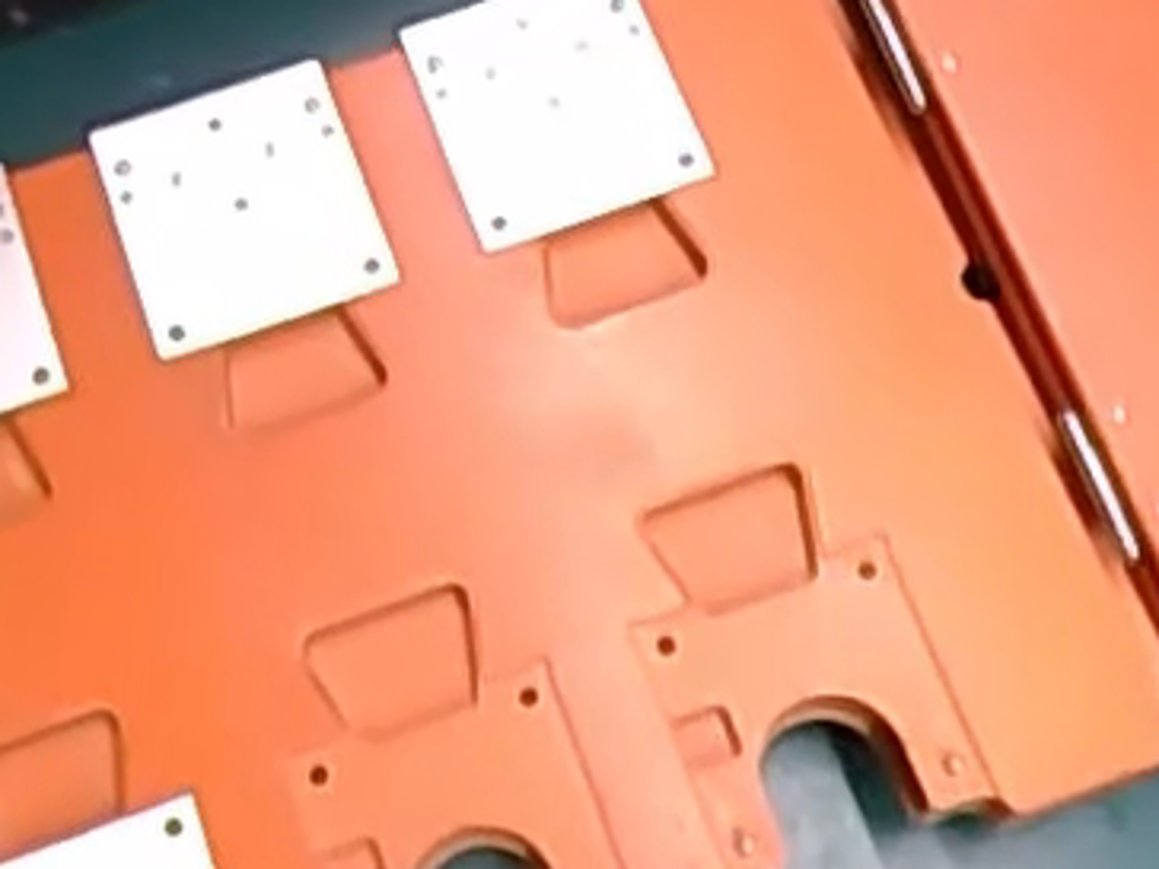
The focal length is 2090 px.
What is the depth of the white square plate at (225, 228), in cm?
37.6
